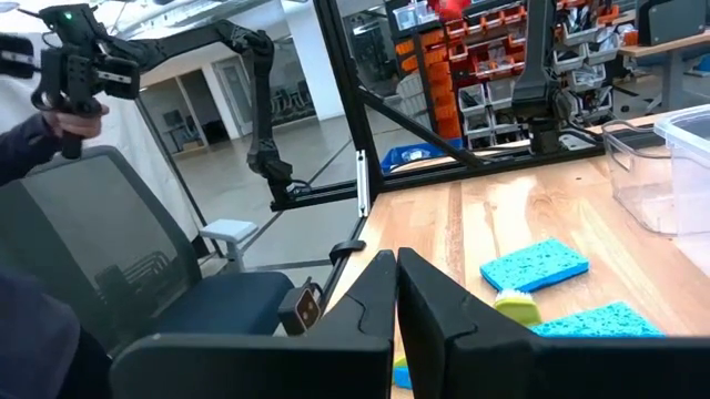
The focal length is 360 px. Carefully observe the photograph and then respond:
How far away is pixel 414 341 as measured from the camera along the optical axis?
0.082m

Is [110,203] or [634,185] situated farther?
[110,203]

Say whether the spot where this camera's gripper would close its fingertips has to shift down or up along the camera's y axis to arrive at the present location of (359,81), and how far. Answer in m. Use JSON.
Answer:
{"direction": "up", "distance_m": 0.264}

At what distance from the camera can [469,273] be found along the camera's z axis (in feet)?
1.523

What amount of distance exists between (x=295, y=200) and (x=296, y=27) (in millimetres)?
4853

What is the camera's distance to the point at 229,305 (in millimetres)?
1070

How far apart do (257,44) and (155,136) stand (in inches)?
81.53

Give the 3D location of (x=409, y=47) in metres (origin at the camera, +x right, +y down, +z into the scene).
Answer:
(0.383, -1.106, 2.563)

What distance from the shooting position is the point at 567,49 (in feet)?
6.164

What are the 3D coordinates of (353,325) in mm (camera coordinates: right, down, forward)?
(-1, 21, 61)

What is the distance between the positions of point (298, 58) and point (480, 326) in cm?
554.7

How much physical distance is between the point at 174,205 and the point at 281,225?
86.2 centimetres

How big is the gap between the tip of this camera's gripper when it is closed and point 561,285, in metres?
0.371

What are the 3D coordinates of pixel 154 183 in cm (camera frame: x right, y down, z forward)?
(-132.7, -11.5, 234.1)

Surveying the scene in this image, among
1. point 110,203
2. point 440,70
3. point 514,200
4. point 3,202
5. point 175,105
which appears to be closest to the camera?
point 514,200

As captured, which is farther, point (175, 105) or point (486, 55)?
point (175, 105)

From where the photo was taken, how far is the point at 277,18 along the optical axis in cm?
502.2

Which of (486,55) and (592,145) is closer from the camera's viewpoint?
(592,145)

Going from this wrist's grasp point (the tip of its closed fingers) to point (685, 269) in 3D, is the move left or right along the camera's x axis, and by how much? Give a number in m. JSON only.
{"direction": "right", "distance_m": 0.332}

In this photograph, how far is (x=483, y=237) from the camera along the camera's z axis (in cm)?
53.4

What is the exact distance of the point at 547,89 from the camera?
64.4 cm

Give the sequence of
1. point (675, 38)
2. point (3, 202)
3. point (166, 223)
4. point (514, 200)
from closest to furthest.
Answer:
point (514, 200) < point (3, 202) < point (166, 223) < point (675, 38)

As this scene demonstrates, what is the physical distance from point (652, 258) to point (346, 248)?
0.409m

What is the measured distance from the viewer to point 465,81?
230.4cm

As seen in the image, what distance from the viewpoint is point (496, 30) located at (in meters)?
2.048

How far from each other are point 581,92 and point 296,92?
404.7cm

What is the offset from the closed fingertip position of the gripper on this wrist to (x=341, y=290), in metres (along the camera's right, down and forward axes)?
(-0.032, 0.110, 0.402)
